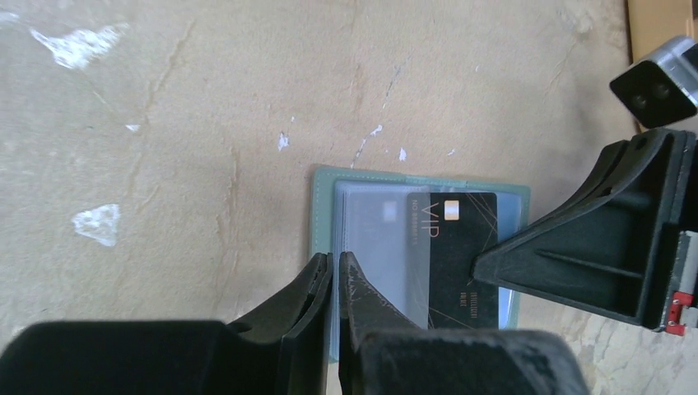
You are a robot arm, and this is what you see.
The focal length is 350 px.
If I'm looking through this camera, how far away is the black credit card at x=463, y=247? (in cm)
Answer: About 21 centimeters
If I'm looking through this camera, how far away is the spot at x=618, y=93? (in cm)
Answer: About 23 centimeters
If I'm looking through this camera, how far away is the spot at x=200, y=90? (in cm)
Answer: About 16 centimeters
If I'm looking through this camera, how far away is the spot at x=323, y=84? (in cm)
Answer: About 18 centimeters
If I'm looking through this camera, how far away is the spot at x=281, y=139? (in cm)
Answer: About 17 centimeters
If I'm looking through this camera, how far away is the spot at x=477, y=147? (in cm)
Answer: About 23 centimeters
